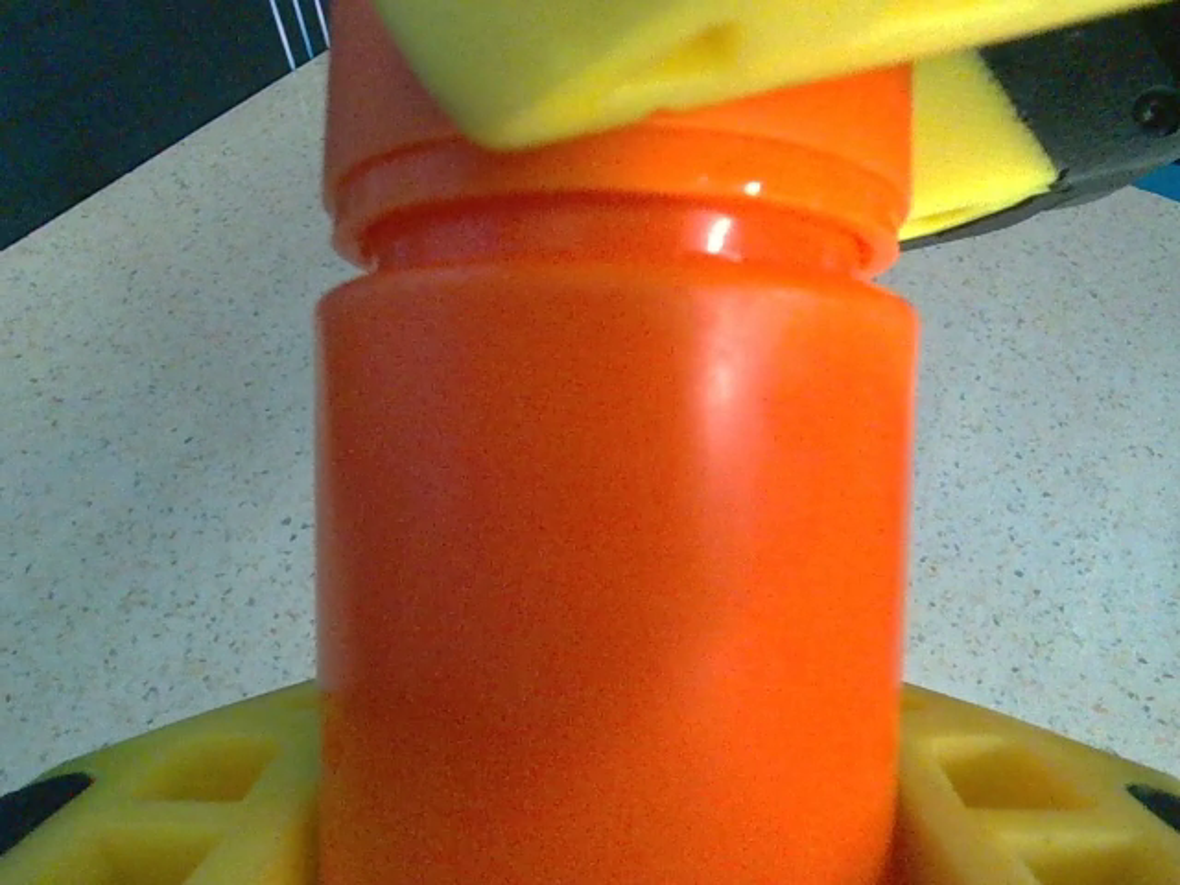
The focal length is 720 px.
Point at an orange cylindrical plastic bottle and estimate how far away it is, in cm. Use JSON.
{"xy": [616, 367], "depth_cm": 4.7}
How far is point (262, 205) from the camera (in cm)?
43.4
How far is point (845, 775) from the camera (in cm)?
5.4
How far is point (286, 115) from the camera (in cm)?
48.4
